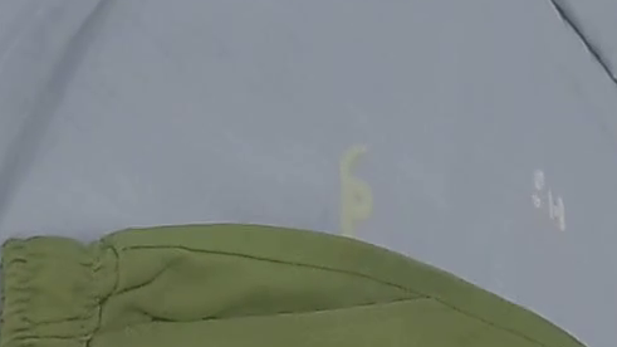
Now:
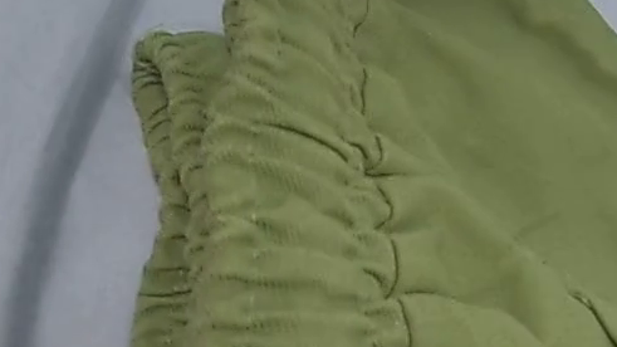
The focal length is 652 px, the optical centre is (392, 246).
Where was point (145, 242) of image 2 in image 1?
out of view
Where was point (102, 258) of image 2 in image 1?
out of view
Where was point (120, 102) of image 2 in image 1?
out of view
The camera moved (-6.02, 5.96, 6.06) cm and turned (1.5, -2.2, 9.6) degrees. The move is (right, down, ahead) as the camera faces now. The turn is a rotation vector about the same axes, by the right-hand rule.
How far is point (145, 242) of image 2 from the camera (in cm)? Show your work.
In image 1: out of view, so can't triangulate
Depth ~ 10.2 cm
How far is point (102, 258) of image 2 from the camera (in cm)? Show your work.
In image 1: out of view, so can't triangulate
Depth ~ 9.6 cm
